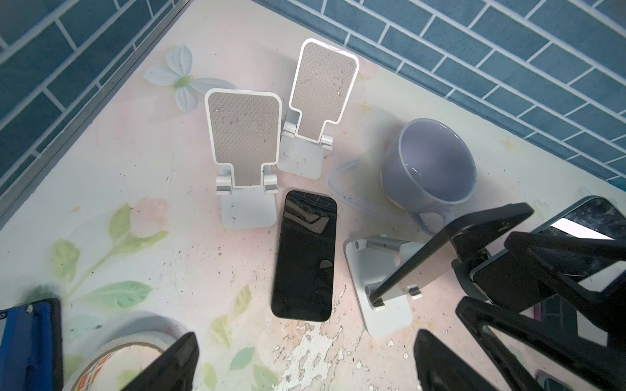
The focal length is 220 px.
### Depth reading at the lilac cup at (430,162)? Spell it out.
thirty-four centimetres

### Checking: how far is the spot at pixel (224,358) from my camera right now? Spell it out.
twenty-three centimetres

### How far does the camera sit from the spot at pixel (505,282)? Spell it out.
twenty-seven centimetres

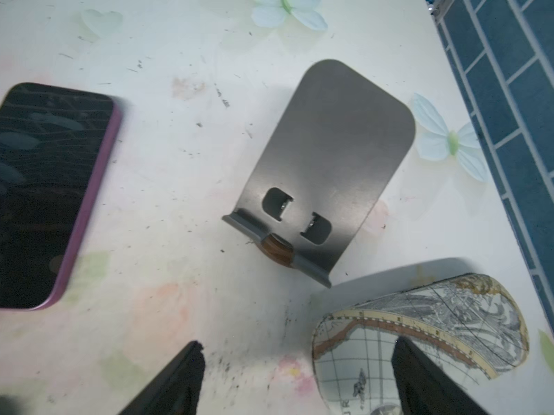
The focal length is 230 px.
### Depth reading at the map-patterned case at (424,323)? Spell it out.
fourteen centimetres

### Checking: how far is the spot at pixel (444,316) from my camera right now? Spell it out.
fourteen centimetres

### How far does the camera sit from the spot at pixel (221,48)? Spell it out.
twenty-four centimetres

